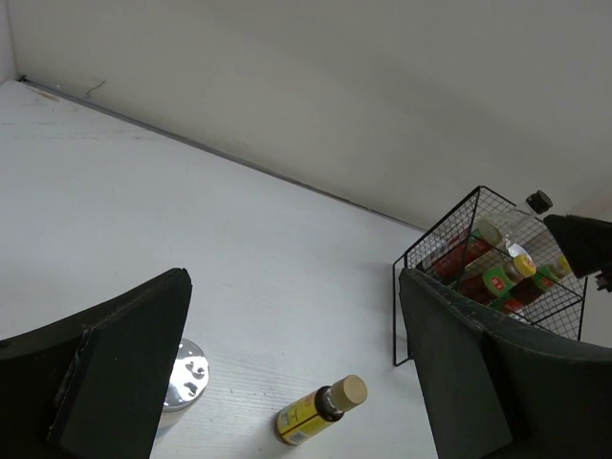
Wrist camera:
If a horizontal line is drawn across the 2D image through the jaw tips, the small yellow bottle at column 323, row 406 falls below it.
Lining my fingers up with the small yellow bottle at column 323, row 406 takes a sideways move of 2 cm right.
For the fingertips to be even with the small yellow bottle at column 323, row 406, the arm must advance 2 cm.
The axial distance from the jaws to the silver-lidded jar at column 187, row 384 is 1 cm.
